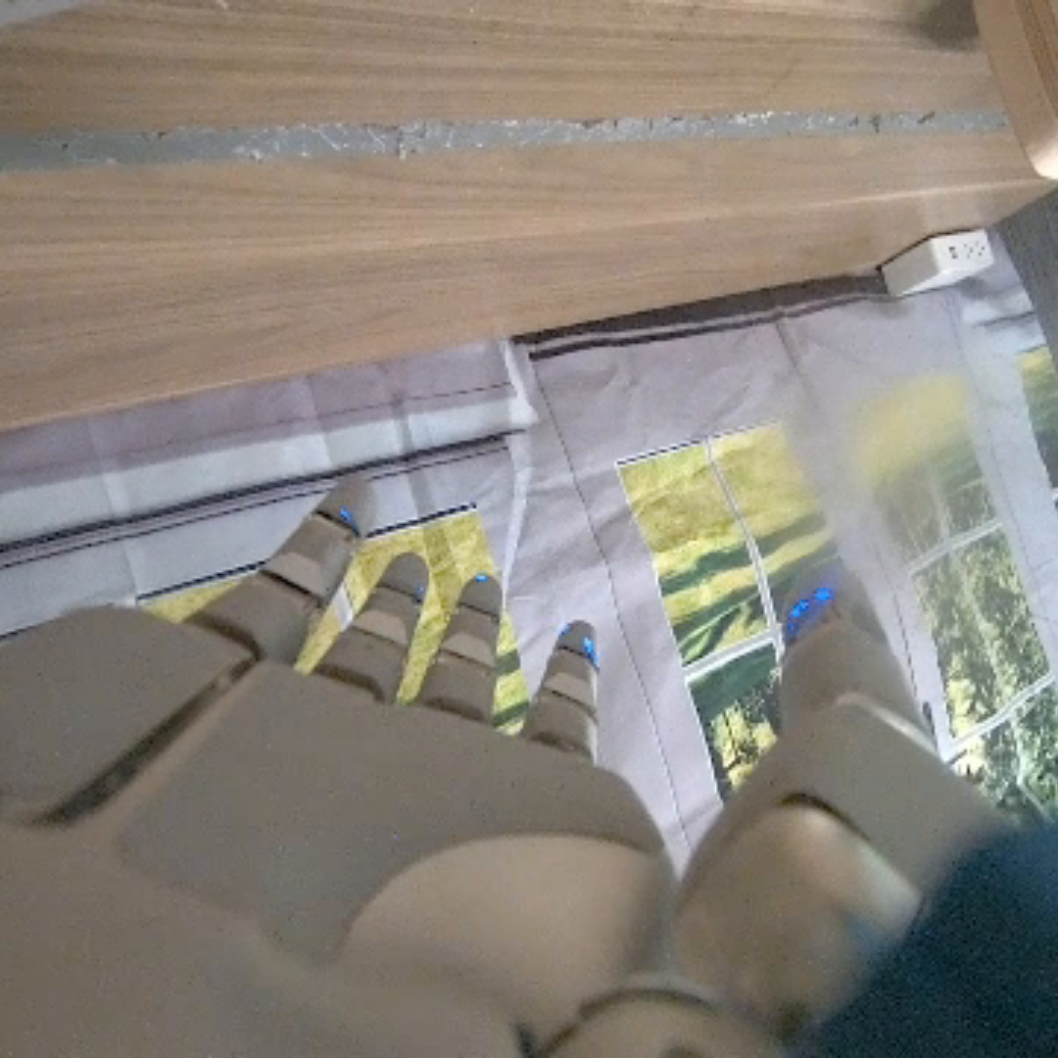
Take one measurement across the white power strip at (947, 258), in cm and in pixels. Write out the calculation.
Actual size ≈ 15.0 cm
Edge pixels: (884, 280), (988, 245)
Size in the image = √((988 − 884)² + (280 − 245)²) = 110 px
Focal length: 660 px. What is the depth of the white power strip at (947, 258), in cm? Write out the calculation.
Depth = focal length × actual size ÷ size in the image = 660 × 15.0 ÷ 110 = 90.0 cm
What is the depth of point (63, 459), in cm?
43.7
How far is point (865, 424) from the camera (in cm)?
78.9
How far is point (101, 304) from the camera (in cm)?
33.1
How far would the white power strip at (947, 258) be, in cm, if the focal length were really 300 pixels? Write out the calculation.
Depth = focal length × actual size ÷ size in the image = 300 × 15.0 ÷ 110 = 40.9 cm
